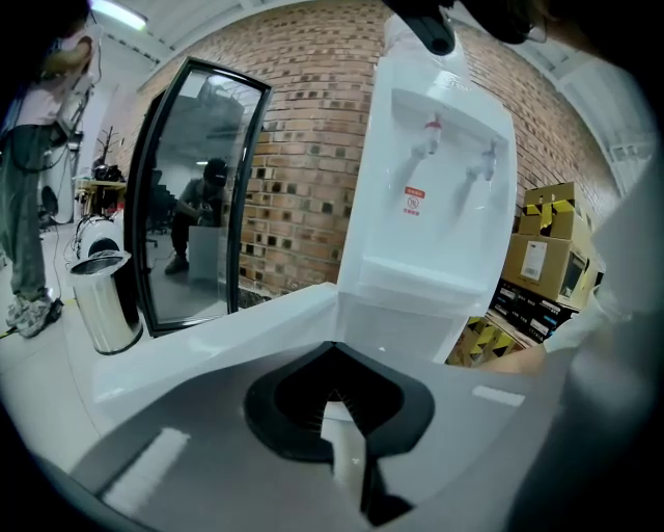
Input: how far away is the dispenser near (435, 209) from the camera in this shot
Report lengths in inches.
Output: roughly 8.8 inches
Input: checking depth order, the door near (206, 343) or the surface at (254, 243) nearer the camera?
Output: the door near (206, 343)
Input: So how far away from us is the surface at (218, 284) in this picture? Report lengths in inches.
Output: roughly 22.2 inches
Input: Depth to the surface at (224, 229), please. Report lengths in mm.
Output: roughly 517 millimeters
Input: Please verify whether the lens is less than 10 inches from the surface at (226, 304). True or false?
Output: false
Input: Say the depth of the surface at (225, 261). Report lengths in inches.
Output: roughly 21.4 inches
